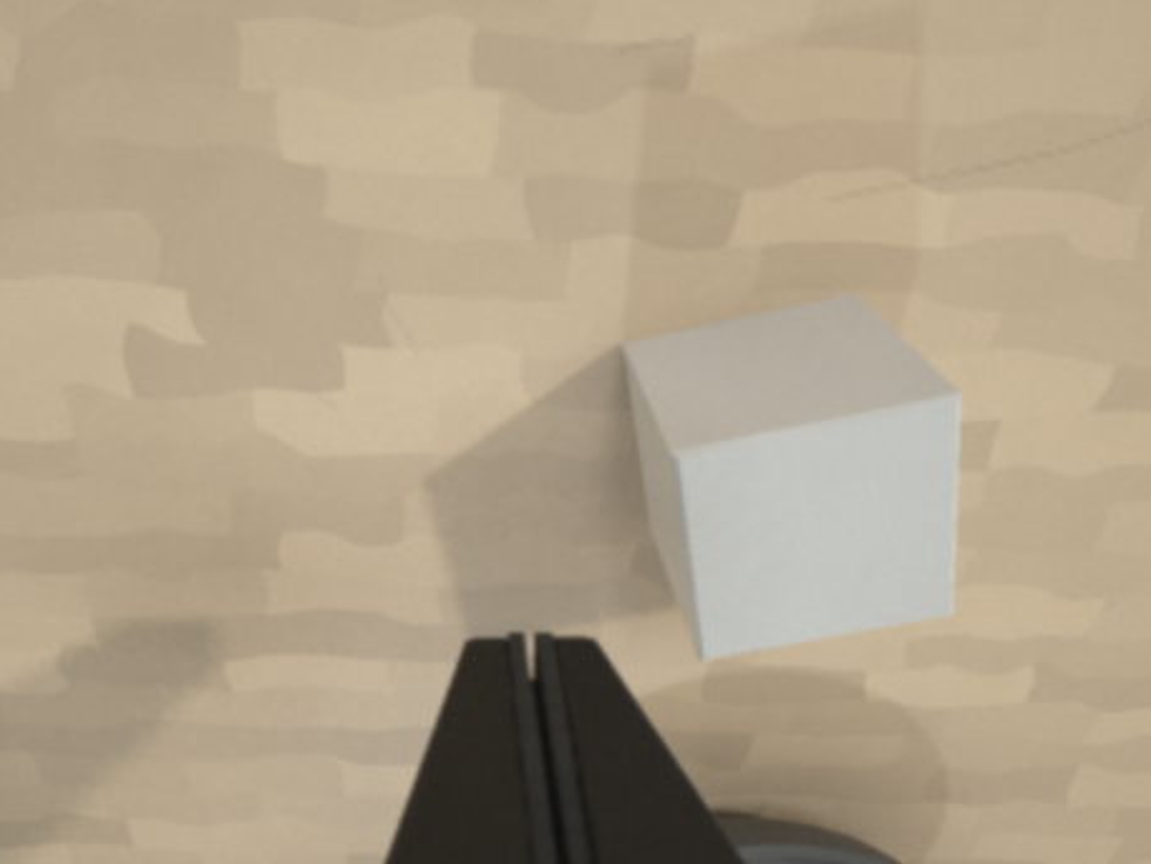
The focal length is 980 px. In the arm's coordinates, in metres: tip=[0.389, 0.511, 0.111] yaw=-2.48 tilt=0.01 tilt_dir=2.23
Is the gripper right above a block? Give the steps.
Block: at (797, 474)
Going straight down, the gripper lands at: (495, 420)
Gap right in the picture ≈ 0.034 m
Gap up in the picture ≈ 0.011 m (as if seen from straight overhead; perspective puts the point's pixel below the landing spot)
Picture right, in the arm's axes = (cos(yaw), sin(yaw)) = (cos(-2.48), sin(-2.48)) = (-0.789, -0.614)
Picture up, in the arm's axes = (-sin(yaw), cos(yaw)) = (0.614, -0.789)
Move = gap right × picture right + gap up × picture up = 0.034 × (-0.789, -0.614) + 0.011 × (0.614, -0.789) = (-0.020, -0.030) m
Goal = tip + move = (0.389, 0.511) + (-0.020, -0.030) = (0.369, 0.481) m
Distance to move = √((-0.020)² + (-0.030)²) = 0.036 m
Lined up (within 0.02 m)? 0.036 ≥ 0.02, so no
